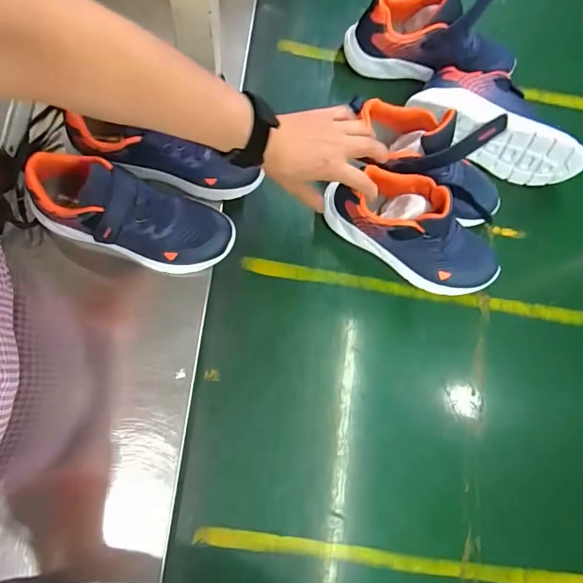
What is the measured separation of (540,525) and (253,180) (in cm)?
64.6

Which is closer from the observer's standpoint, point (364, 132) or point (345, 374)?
point (364, 132)

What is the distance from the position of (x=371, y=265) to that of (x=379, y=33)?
1.040 ft

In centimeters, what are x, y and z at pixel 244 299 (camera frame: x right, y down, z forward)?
(-6.9, 1.3, 59.4)

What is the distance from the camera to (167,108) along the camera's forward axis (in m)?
0.344

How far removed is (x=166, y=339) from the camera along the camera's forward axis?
0.533 m

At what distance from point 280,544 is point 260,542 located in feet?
0.085

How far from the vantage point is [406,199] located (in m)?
0.567

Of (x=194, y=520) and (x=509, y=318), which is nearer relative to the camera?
(x=194, y=520)

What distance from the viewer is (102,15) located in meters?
0.285

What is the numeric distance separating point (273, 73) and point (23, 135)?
368mm

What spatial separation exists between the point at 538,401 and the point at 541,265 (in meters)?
0.399

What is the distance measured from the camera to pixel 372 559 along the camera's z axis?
53.5 cm

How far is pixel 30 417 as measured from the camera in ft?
1.673

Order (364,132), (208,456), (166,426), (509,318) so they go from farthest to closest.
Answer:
(509,318)
(208,456)
(166,426)
(364,132)

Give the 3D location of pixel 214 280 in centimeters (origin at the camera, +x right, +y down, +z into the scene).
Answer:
(-11.1, -1.4, 59.1)

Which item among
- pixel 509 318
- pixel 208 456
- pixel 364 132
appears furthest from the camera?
pixel 509 318

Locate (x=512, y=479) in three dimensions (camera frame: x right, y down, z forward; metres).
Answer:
(0.350, 0.304, 0.698)

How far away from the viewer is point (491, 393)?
77.3 cm

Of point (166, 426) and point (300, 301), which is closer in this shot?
point (166, 426)

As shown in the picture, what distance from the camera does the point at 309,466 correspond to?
1.817 feet

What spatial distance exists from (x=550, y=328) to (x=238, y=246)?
1.873 feet

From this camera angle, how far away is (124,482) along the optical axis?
0.484 meters
